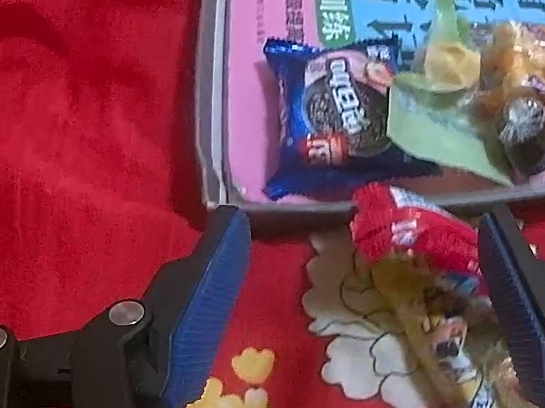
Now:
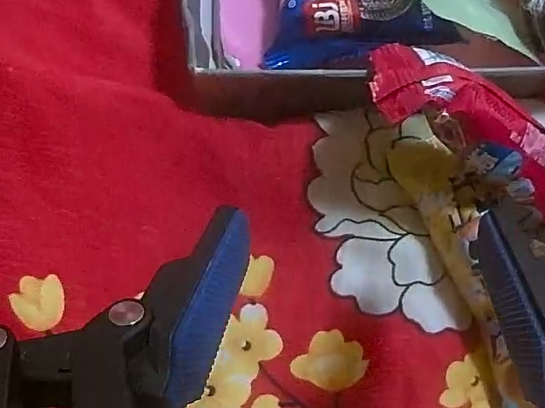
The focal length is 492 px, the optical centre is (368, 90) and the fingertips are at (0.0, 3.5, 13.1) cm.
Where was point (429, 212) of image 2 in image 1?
[405, 317]
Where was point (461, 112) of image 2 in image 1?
[425, 249]
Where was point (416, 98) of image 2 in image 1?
[386, 242]
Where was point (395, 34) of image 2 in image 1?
[379, 166]
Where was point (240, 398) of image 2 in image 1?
out of view
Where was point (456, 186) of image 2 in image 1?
[428, 297]
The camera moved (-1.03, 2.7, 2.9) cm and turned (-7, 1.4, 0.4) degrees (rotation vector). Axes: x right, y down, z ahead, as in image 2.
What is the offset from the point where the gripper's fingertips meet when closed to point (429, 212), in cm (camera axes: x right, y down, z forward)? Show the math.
Match in image 1: (405, 317)
Lens distortion: large, but it has little effect on this depth
Corrected for the turn = (405, 317) rotated by (7, -1.4, -0.4) degrees = (393, 247)
Disparity in x = 393 - 429 = -36 px
Pixels from centre = 393 - 368 = 25 px
Depth = (focal length * move right - pixels from centre * move ahead) / disparity = (492 * (-1.03) - 25 * 2.9) / (-36) = (-506.76 - 72.5) / (-36) = -579.26 / (-36) = 16.1 cm
Right of the camera = (x - centre x) * depth / focal length = (429 - 368) * 16.1 / 492 = 2.0 cm
Down from the camera = (y - centre y) * depth / focal length = (212 - 90) * 16.1 / 492 = 4.0 cm
Offset = (right, down, depth) - fingertips = (2.0, 4.0, 16.1) - (0.0, 3.5, 13.1) = (2.0, 0.5, 3.0) cm
Would the fingertips close on that exact spot? no
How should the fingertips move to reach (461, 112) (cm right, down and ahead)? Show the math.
Match in image 1: (425, 249)
Lens distortion: too large to triangulate
Depth ~ 12.8 cm
Right of the camera = (x - centre x) * depth / focal length = (461 - 368) * 12.8 / 492 = 2.4 cm
Down from the camera = (y - centre y) * depth / focal length = (112 - 90) * 12.8 / 492 = 0.6 cm
Offset = (right, down, depth) - fingertips = (2.4, 0.6, 12.8) - (0.0, 3.5, 13.1) = (2.4, -2.9, -0.3) cm
Would the fingertips close on that exact spot? no
